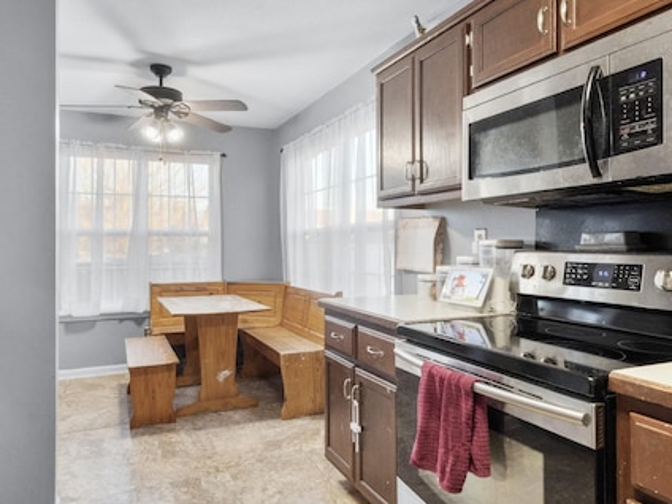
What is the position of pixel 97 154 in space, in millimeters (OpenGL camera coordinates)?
(-2238, 912, -4443)

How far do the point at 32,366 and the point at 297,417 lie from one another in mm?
1863

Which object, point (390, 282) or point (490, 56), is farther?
point (390, 282)

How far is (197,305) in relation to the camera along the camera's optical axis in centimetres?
379

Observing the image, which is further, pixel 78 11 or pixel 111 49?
pixel 111 49

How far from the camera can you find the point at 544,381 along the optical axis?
1190mm

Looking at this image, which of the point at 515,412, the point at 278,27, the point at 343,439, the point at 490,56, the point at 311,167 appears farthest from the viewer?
the point at 311,167

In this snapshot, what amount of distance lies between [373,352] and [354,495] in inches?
33.5

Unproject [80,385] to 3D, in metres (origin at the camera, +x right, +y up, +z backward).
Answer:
(-2.22, -1.16, -4.11)

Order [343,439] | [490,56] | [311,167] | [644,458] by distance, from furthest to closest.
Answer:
[311,167] > [343,439] > [490,56] > [644,458]

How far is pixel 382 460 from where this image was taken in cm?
203

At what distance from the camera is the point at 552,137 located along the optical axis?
162 centimetres

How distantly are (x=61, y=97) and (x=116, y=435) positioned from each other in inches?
109

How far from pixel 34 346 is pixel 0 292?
267 millimetres

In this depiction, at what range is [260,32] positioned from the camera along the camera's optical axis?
2905 millimetres

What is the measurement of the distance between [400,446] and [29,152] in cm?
192

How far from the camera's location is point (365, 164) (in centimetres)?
354

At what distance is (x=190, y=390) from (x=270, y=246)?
71.4 inches

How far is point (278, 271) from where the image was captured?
5.34 metres

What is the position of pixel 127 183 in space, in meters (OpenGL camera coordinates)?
(-2.01, 0.66, -4.59)

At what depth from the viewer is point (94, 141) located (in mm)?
4489

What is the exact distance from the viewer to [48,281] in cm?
206

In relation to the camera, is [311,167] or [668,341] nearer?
[668,341]
